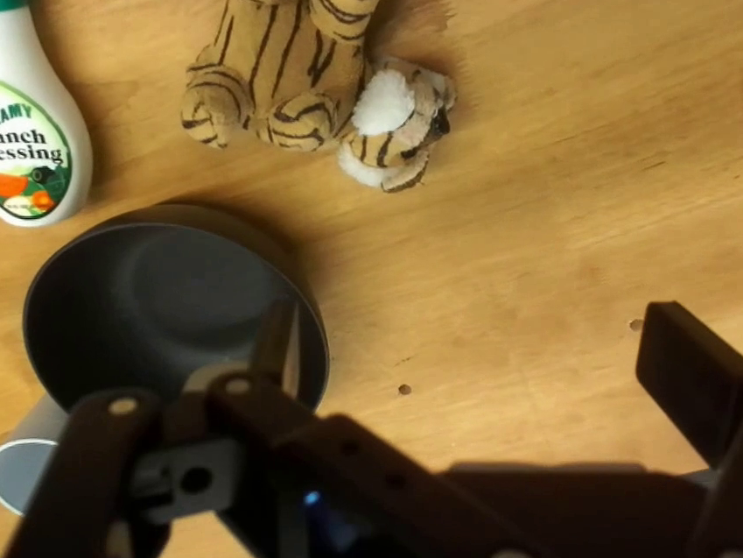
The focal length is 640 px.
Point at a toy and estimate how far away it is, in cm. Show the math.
Pixel: (288, 82)
Endpoints: (219, 25), (452, 85)
Apparent size = √((452 - 219)² + (85 - 25)²) = 241 px
Real size ≈ 12.0 cm
Depth = focal length · real size / apparent size = 640 · 12.0 / 241 = 31.9 cm
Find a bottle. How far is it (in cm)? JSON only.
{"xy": [19, 122], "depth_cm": 32.1}
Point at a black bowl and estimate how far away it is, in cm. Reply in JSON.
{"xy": [152, 295], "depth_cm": 41.5}
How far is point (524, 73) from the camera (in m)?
0.339
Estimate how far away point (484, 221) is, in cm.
38.4
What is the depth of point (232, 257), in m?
0.399
